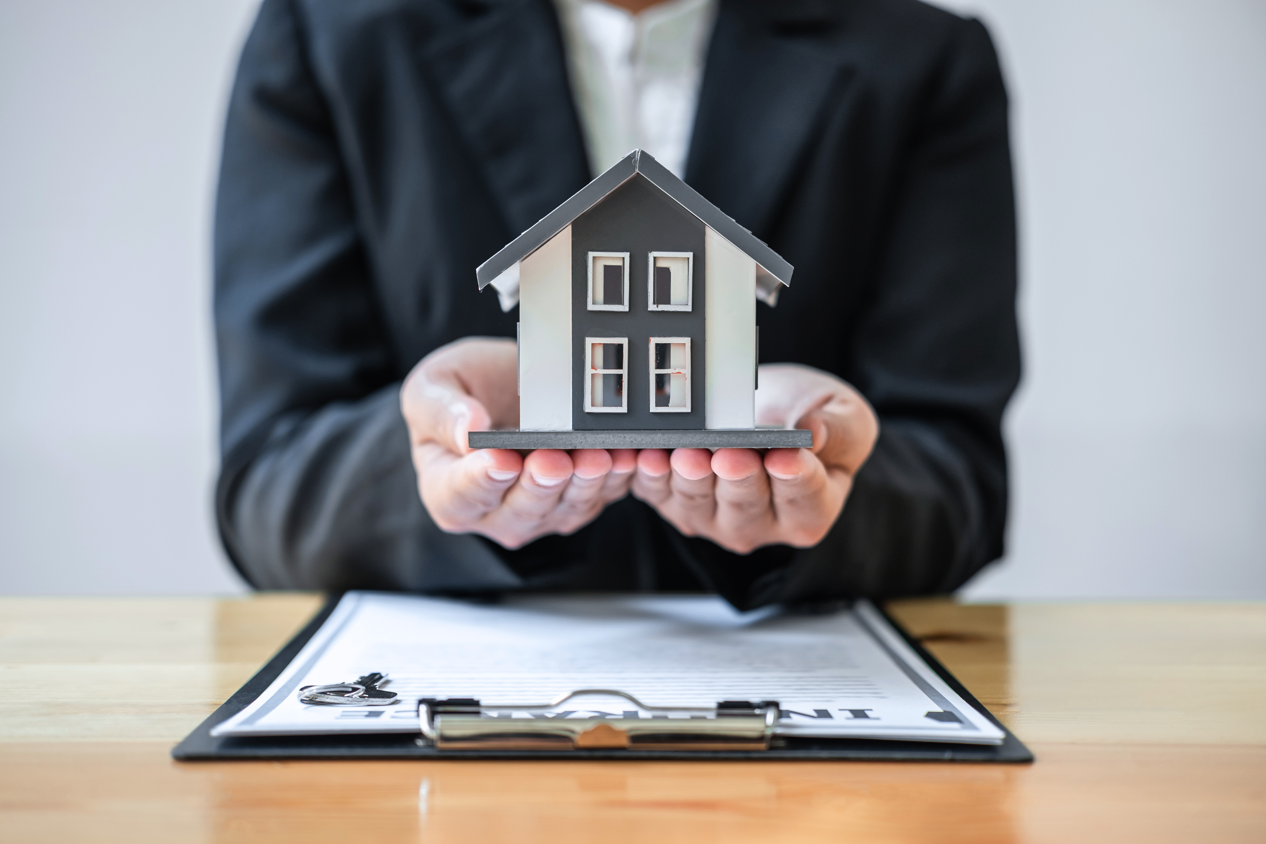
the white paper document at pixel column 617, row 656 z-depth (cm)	41.3
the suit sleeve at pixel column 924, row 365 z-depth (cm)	60.9
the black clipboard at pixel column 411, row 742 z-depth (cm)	33.1
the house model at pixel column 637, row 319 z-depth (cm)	41.1
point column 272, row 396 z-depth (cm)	58.0
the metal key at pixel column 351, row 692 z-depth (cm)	35.8
